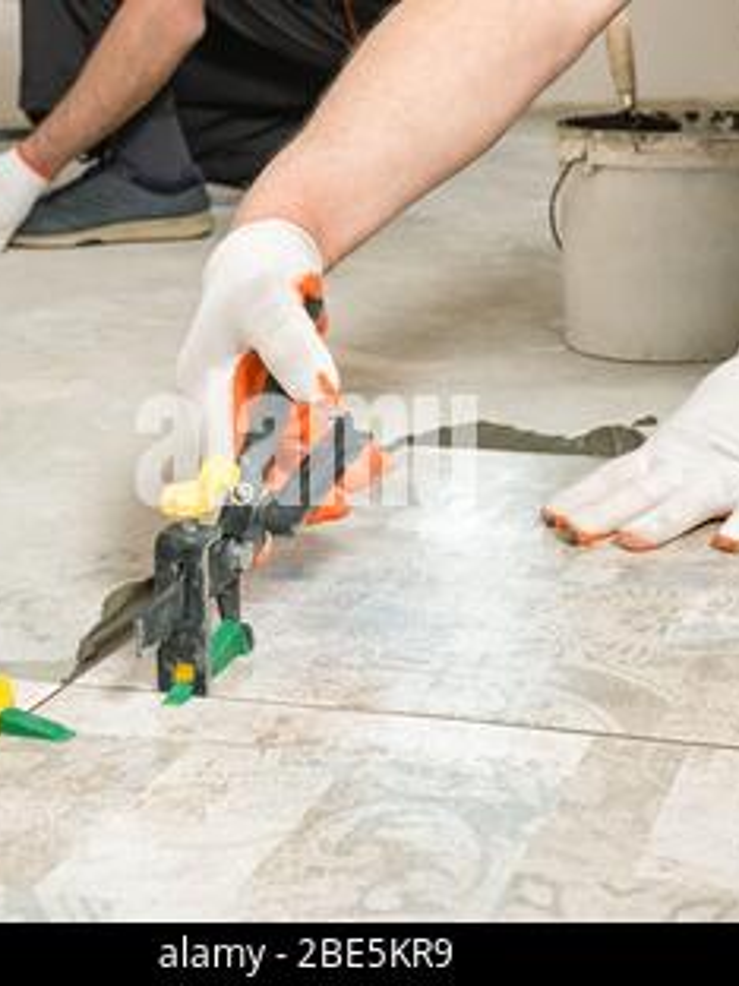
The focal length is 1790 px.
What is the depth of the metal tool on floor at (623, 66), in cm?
222.3
